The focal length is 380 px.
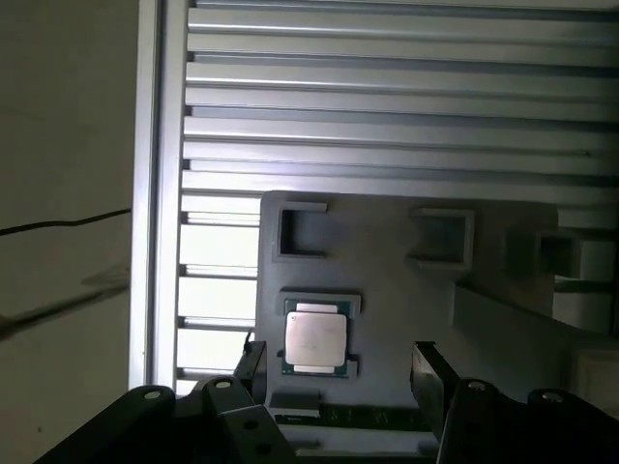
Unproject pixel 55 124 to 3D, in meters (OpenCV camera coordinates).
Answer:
(-0.747, -0.330, 1.108)

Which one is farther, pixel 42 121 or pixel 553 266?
pixel 42 121

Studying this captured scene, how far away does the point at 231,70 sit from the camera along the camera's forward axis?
281 mm

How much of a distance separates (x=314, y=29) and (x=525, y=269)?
0.224 metres

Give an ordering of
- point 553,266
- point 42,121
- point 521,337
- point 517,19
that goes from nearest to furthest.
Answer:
point 521,337 < point 553,266 < point 517,19 < point 42,121

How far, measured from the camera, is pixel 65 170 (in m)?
1.112

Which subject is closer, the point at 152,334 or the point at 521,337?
the point at 521,337

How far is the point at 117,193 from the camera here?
1.113m

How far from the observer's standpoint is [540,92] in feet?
0.910

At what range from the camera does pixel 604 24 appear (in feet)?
0.899

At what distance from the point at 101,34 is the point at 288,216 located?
1175 millimetres

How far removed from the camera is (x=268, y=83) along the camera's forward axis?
0.923 feet

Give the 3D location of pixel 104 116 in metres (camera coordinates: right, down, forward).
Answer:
(-0.600, -0.351, 1.106)

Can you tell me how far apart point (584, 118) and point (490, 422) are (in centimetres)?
28.1

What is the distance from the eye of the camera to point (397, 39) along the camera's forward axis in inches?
10.96

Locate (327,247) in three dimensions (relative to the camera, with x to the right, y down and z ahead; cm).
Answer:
(1.2, 0.8, 27.8)

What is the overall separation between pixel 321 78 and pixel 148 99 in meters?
0.128

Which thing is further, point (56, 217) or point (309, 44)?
point (56, 217)

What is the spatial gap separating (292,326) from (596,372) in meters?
0.173

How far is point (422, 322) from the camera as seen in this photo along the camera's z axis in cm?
27.9

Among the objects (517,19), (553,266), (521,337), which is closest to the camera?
(521,337)

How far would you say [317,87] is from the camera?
281 millimetres

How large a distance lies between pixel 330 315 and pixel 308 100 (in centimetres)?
15.7
